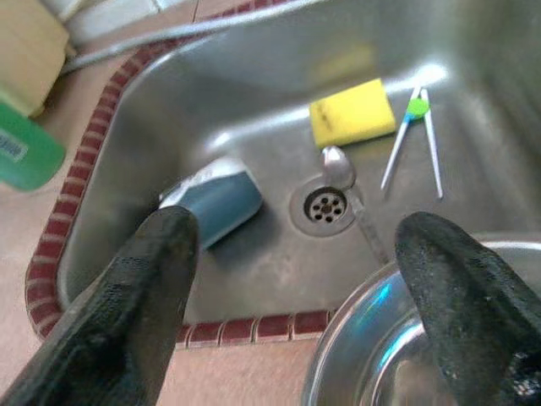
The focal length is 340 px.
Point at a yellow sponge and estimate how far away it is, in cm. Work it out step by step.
Pixel: (353, 114)
Opposite edges: (312, 129), (388, 103)
Size in pixels = √((388 - 312)² + (129 - 103)²) = 80 px
Physical size ≈ 9.1 cm
Depth = focal length × physical size / size in pixels = 340 × 9.1 / 80 = 38.7 cm
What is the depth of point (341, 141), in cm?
39.6
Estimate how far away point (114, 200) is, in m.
0.338
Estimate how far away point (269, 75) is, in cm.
41.1
